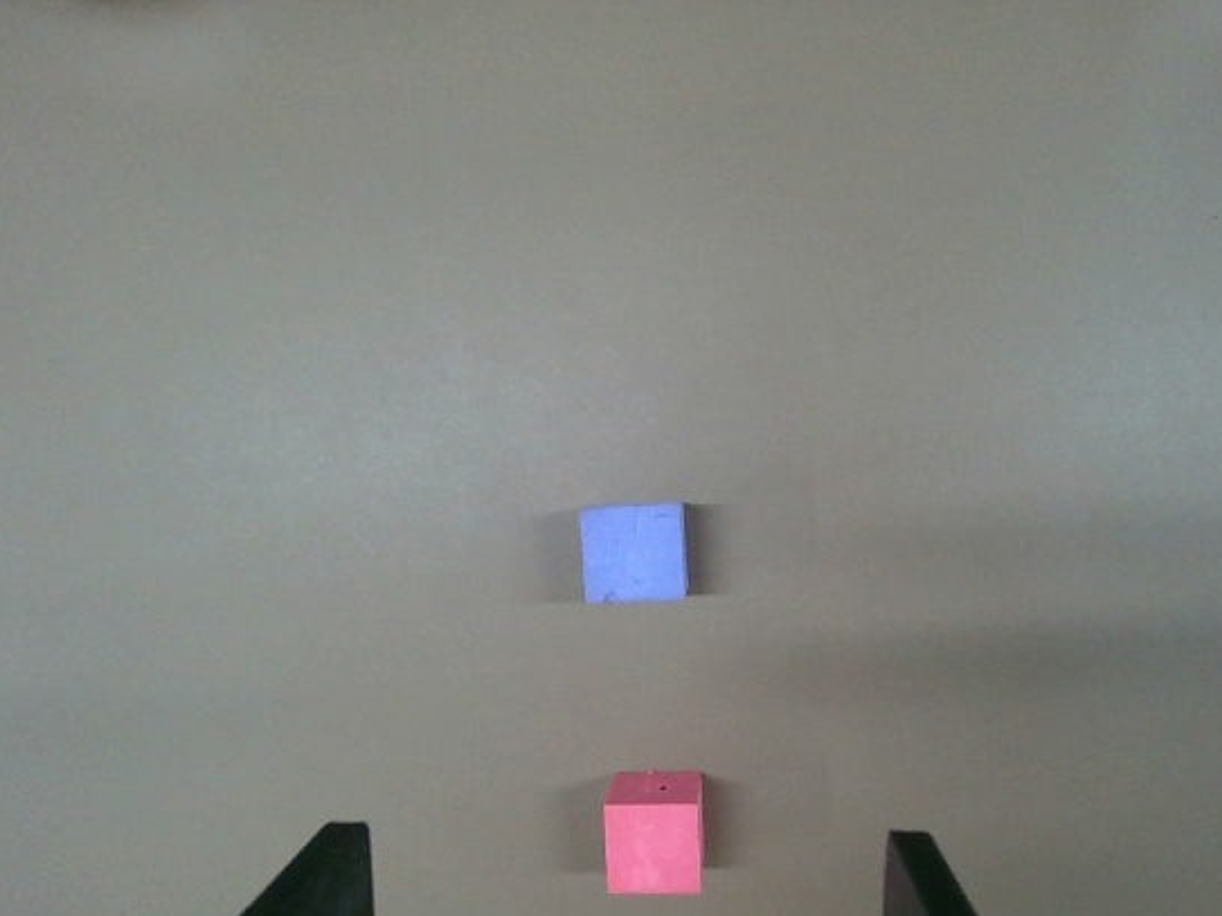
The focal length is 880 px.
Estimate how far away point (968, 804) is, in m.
0.597
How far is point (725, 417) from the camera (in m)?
0.582
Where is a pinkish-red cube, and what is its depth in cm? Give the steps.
Location: (656, 833)
Opposite edges: (654, 770), (654, 894)
Size in the image = 894 − 770 = 124 px
Real size ≈ 8.0 cm
Distance from the camera = focal length × real size ÷ size in the image = 880 × 8.0 ÷ 124 = 56.8 cm
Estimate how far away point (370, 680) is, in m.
0.608
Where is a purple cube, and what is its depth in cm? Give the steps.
Location: (635, 554)
Opposite edges: (582, 556), (690, 550)
Size in the image = √((690 − 582)² + (556 − 550)²) = 108 px
Real size ≈ 6.6 cm
Distance from the camera = focal length × real size ÷ size in the image = 880 × 6.6 ÷ 108 = 53.8 cm
